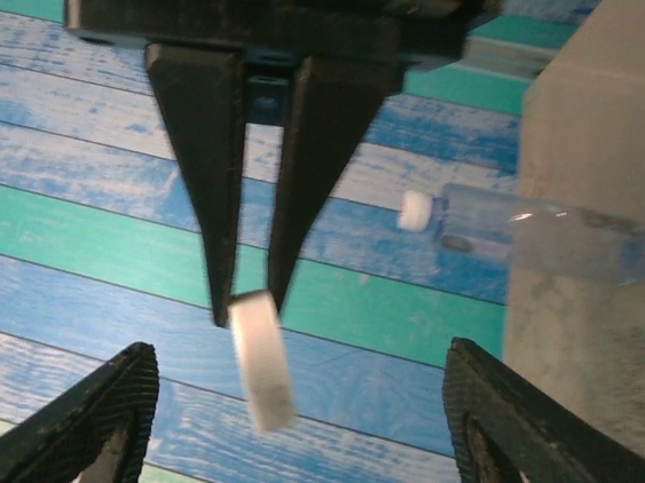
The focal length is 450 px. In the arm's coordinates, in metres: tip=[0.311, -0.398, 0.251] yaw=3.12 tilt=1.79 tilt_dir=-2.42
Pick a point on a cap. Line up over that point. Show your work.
Cap: pixel (262, 358)
Going straight down, the gripper lands: right of the image
Error right in the image: about 0.000 m
Error up in the image: about 0.018 m
Image right, in the arm's axes = (cos(yaw), sin(yaw)) = (cos(3.12), sin(3.12)) = (-1.000, 0.022)
Image up, in the arm's axes = (-sin(yaw), cos(yaw)) = (-0.022, -1.000)
Move = error right * image right + error up * image up = 0.000 * (-1.000, 0.022) + 0.018 * (-0.022, -1.000) = (0.000, -0.018) m
Goal = tip + move = (0.311, -0.398) + (0.000, -0.018) = (0.311, -0.416) m
Distance to move = sqrt(0.000^2 + (-0.018)^2) = 0.018 m
Lined up already (within 0.02 m)? 0.018 < 0.02, so yes
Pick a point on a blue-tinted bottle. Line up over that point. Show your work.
Blue-tinted bottle: pixel (501, 222)
Going straight down, the gripper lands: right of the image
Error right in the image: about 0.144 m, after correcting for the viewing angle (in raw pixels, the point is left of the landing spot)
Error up in the image: about 0.214 m
Image right, in the arm's axes = (cos(yaw), sin(yaw)) = (cos(3.12), sin(3.12)) = (-1.000, 0.022)
Image up, in the arm's axes = (-sin(yaw), cos(yaw)) = (-0.022, -1.000)
Move = error right * image right + error up * image up = 0.144 * (-1.000, 0.022) + 0.214 * (-0.022, -1.000) = (-0.149, -0.211) m
Goal = tip + move = (0.311, -0.398) + (-0.149, -0.211) = (0.162, -0.609) m
Distance to move = sqrt((-0.149)^2 + (-0.211)^2) = 0.258 m
Lined up already (within 0.02 m)? 0.258 >= 0.02, so no
